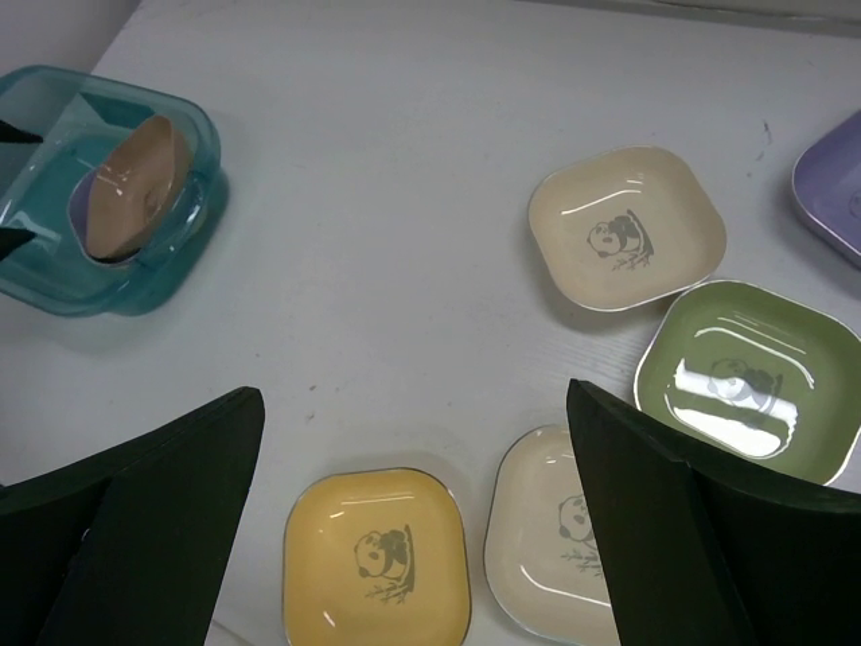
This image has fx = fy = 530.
Would you need to subtract from the panda drawing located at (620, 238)'s x-coordinate to reach the centre's x?
Answer: yes
Would a leftward sideways sweep of the gripper, in the camera's view, be the direction that could clip the panda drawing?
Answer: no
